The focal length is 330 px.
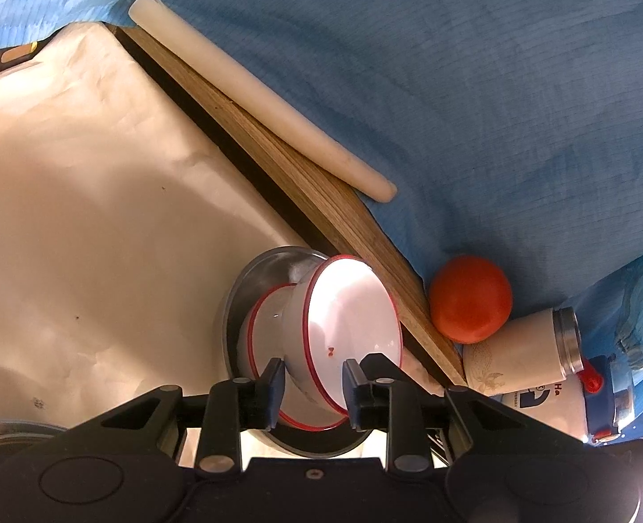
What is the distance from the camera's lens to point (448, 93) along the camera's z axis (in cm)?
19.7

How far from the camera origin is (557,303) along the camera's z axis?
0.767 feet

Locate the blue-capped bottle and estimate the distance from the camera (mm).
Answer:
[578, 395], 236 mm

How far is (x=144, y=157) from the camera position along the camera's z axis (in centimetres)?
20.2

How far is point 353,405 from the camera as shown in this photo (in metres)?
0.103

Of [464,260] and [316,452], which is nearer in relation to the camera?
[316,452]

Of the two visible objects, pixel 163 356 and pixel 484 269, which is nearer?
pixel 163 356

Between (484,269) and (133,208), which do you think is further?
(484,269)

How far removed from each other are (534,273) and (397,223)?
0.123 meters

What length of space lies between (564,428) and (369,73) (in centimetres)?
36.2

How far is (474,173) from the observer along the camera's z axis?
22.6cm

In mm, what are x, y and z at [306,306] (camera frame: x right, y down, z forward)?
(-6, 19, 143)

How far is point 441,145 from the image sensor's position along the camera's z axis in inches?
8.87

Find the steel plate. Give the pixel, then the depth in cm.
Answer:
(240, 311), 16.3 cm

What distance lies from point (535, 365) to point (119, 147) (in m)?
0.355

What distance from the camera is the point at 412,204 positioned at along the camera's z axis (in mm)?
261

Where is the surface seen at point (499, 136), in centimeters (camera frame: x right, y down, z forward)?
(12.5, -9.0, 20.1)

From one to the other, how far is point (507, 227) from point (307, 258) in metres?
0.156

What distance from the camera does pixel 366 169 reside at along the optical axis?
0.228 m
